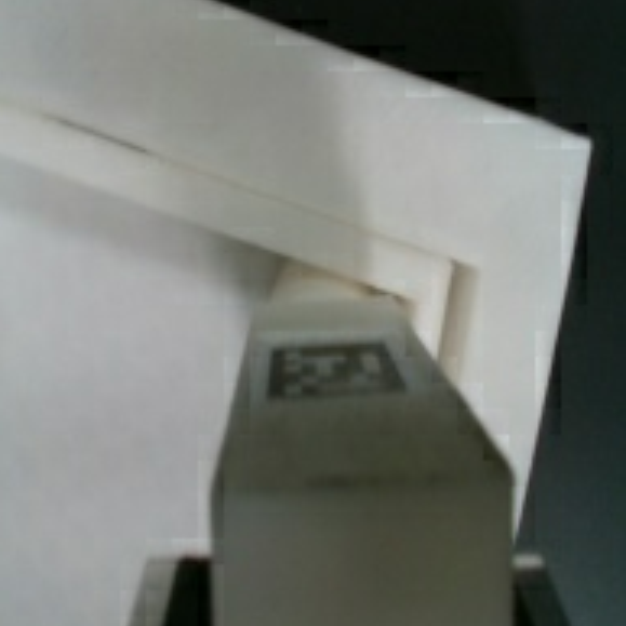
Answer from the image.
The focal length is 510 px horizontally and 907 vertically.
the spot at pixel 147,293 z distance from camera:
0.141 metres
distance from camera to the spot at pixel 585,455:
0.150 metres
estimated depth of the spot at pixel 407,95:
0.109 metres
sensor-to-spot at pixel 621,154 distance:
0.136 metres
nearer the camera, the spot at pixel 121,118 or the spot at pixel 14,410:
The spot at pixel 121,118
